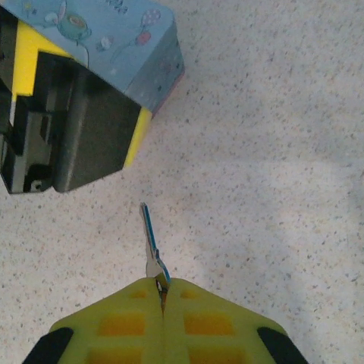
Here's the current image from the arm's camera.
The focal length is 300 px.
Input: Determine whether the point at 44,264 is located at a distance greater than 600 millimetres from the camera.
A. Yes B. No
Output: B
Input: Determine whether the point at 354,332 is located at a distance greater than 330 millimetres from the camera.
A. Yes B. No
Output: B
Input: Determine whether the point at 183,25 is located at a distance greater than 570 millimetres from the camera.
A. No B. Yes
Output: A
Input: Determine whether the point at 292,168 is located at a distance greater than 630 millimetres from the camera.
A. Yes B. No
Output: B
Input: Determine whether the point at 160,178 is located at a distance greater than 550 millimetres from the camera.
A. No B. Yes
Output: A
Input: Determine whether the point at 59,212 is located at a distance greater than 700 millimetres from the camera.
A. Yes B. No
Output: B
